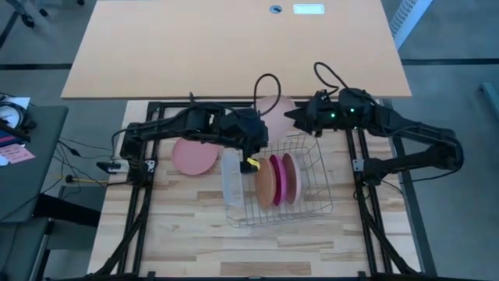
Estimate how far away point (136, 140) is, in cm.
62.6
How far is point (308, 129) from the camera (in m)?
0.759
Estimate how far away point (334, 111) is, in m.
0.683
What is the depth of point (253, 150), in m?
0.665
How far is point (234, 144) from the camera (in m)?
0.634
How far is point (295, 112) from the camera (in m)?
0.694
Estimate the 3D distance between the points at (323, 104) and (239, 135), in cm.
27.9
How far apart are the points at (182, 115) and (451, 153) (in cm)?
70.4
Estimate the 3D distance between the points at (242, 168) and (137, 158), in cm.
30.7
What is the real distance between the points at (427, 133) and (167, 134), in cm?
66.1
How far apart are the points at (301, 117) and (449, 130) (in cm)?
38.9
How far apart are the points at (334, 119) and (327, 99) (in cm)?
6.0
